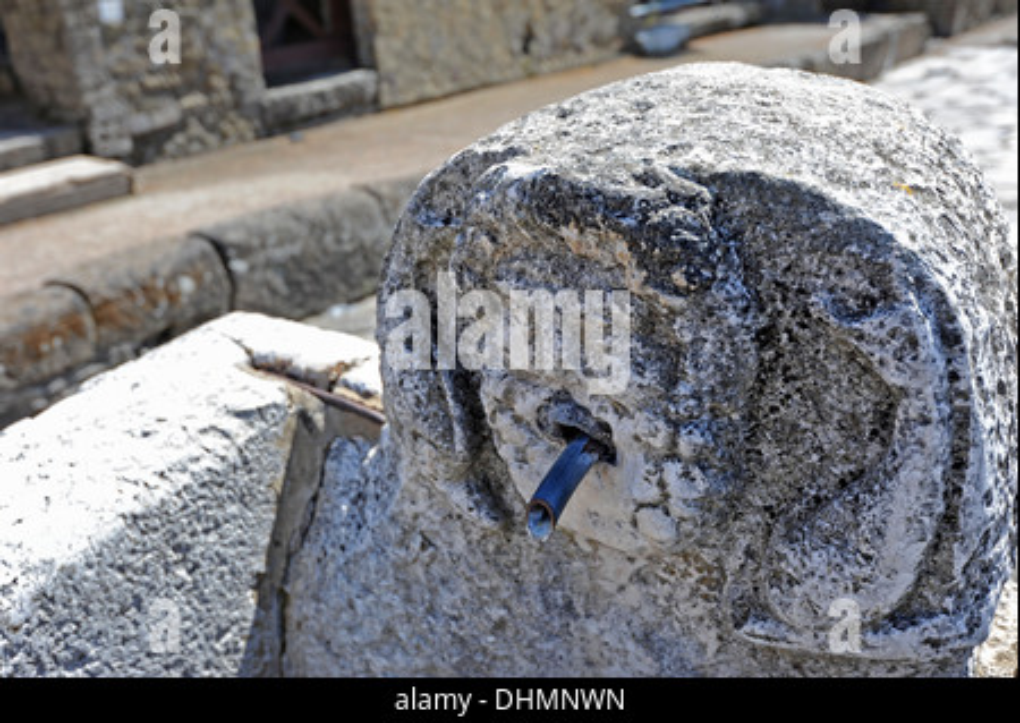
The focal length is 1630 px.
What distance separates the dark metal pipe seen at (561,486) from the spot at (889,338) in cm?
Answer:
21.7 cm
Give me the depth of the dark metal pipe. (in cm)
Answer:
100.3 cm
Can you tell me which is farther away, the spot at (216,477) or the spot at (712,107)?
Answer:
the spot at (216,477)
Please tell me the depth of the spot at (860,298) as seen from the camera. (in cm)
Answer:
94.8 cm
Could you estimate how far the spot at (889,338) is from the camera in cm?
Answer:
94.2 cm
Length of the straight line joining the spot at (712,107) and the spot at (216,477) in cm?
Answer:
45.3 cm
